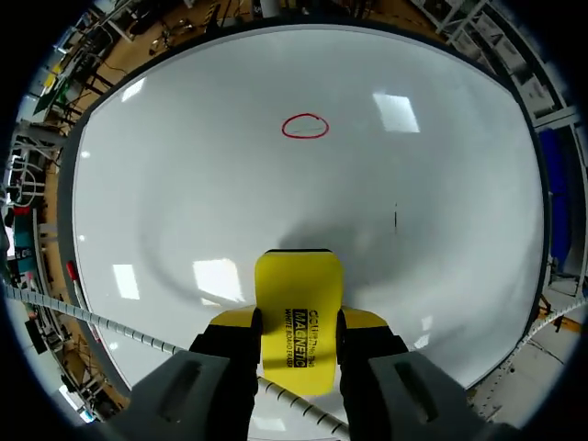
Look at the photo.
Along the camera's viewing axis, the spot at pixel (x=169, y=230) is 5.8 in out.
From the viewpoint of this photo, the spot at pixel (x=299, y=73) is 5.5 in away.
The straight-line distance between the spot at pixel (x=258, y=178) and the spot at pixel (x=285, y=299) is 3.6 in.
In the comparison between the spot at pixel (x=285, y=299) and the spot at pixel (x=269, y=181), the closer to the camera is the spot at pixel (x=285, y=299).
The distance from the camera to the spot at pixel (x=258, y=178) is 5.7 in.
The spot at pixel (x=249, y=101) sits 5.6 in from the camera.
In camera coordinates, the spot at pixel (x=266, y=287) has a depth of 3.7 in.
